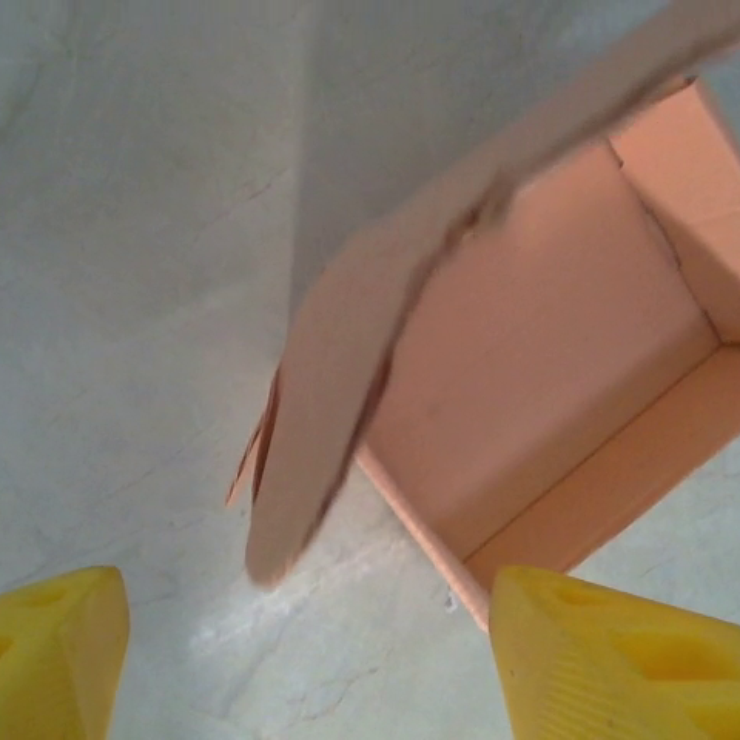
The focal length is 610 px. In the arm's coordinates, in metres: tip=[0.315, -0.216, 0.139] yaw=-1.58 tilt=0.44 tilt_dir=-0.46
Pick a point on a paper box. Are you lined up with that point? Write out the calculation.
Paper box: at (531, 347)
Where the gripper would land: (235, 453)
Offset right in the image ≈ 0.110 m
Offset up in the image ≈ 0.036 m
Image right, in the arm's axes = (cos(yaw), sin(yaw)) = (cos(-1.58), sin(-1.58)) = (-0.009, -1.000)
Image up, in the arm's axes = (-sin(yaw), cos(yaw)) = (1.000, -0.009)
Move = offset right * image right + offset up * image up = 0.110 * (-0.009, -1.000) + 0.036 * (1.000, -0.009) = (0.035, -0.110) m
New position = tip + move = (0.315, -0.216) + (0.035, -0.110) = (0.350, -0.326) m
Length of the move = sqrt(0.035^2 + (-0.110)^2) = 0.115 m
Lined up (within 0.02 m)? 0.115 >= 0.02, so no
